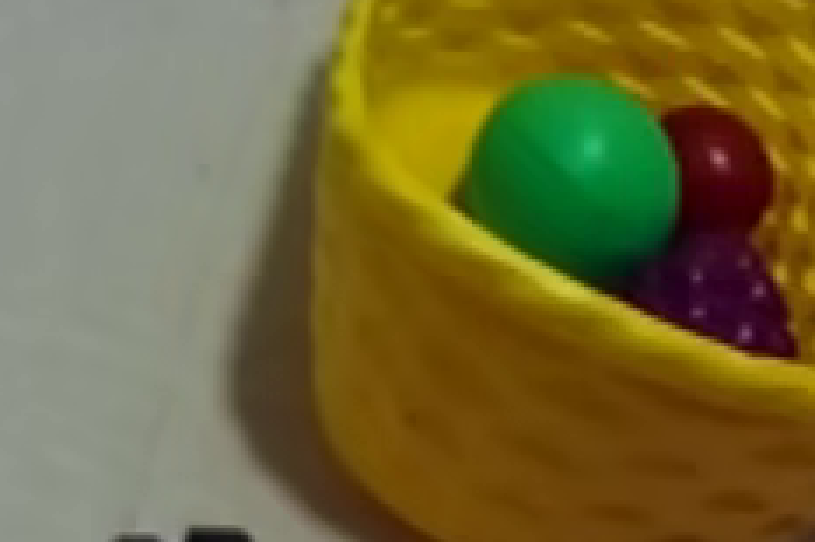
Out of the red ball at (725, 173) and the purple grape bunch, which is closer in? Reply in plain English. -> Pretty sure it's the purple grape bunch.
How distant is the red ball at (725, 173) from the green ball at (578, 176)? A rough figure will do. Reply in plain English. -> About 3 inches, straight-line.
